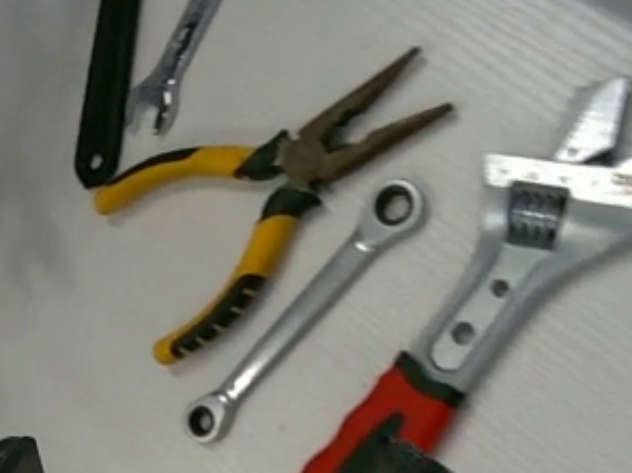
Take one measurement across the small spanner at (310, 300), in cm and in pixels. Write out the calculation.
Physical size: about 13.9 cm
Edges: (188, 430), (418, 187)
Apparent size = sqrt((418 - 188)^2 + (430 - 187)^2) = 335 px
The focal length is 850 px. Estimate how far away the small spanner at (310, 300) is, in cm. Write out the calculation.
Depth = focal length * physical size / apparent size = 850 * 13.9 / 335 = 35.3 cm
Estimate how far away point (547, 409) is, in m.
0.298
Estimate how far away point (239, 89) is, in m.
0.365
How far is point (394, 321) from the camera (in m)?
0.327
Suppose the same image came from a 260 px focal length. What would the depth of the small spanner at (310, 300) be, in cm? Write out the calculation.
Depth = focal length * physical size / apparent size = 260 * 13.9 / 335 = 10.8 cm
